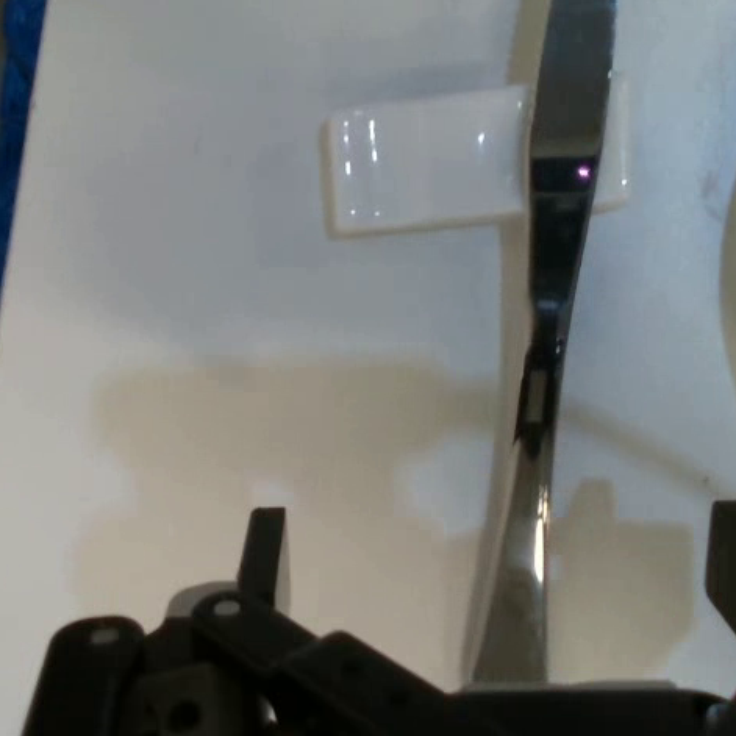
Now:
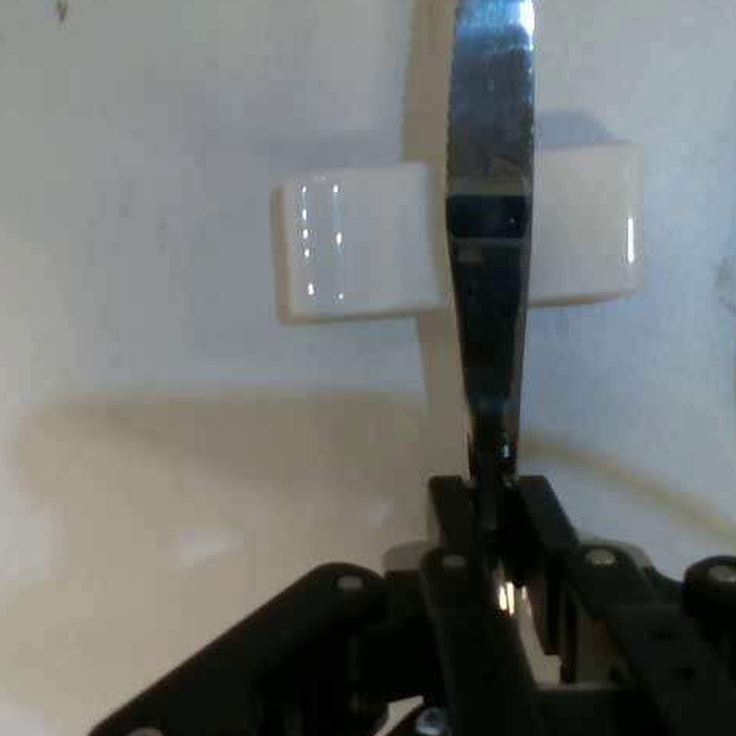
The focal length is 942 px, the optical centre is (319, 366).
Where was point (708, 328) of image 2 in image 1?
[695, 233]
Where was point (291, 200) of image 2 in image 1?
[336, 131]
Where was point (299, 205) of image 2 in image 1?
[343, 135]
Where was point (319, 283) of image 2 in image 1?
[361, 204]
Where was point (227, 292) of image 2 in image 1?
[284, 214]
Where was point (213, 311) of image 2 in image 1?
[273, 230]
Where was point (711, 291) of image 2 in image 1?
[698, 201]
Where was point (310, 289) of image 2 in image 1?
[352, 211]
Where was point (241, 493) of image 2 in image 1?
[299, 382]
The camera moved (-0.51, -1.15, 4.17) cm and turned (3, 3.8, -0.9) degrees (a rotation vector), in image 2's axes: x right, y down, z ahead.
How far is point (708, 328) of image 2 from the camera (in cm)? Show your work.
Match in image 1: (695, 233)
Lens distortion: small
Without the rotation = (695, 233) rotated by (-3, -3.8, 0.9) degrees = (624, 291)
Shift in x = 624 - 708 = -84 px
Pixels from centre = 624 - 319 = 305 px
Depth = (focal length * move right - pixels from centre * move ahead) / shift = (942 * (-0.51) - 305 * 4.17) / (-84) = (-480.42 - 1271.85) / (-84) = -1752.27 / (-84) = 20.9 cm
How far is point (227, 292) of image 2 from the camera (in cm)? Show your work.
Match in image 1: (284, 214)
Lens distortion: small
Without the rotation = (284, 214) rotated by (-3, -3.8, 0.9) degrees = (224, 263)
Shift in y = 263 - 292 = -29 px
Pixels from centre = 263 - 366 = -103 px
Depth = (focal length * move down - pixels from centre * move ahead) / shift = (942 * (-1.15) - (-103) * 4.17) / (-29) = (-1083.3 - (-429.51)) / (-29) = -653.79 / (-29) = 22.5 cm
